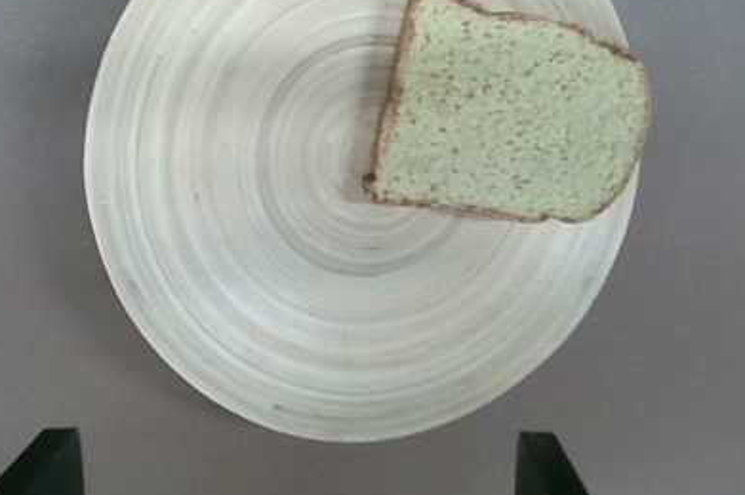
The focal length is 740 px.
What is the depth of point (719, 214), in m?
0.50
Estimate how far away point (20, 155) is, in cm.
36.6
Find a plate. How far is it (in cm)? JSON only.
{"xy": [328, 313], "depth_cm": 41.3}
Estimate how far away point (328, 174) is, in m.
0.41
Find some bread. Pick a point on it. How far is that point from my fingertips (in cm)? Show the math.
Where the fingertips would meet: at (298, 475), depth ≈ 16.4 cm
Bread: at (515, 113), depth ≈ 39.8 cm
Ahead = object depth - fingertip depth = 39.8 - 16.4 = 23.4 cm
Right of the fingertips ≈ 10.2 cm
Down from the fingertips ≈ -10.7 cm
Distance = √(ahead² + right² + down²) = √(23.4² + 10.2² + (-10.7)²) = 27.7 cm
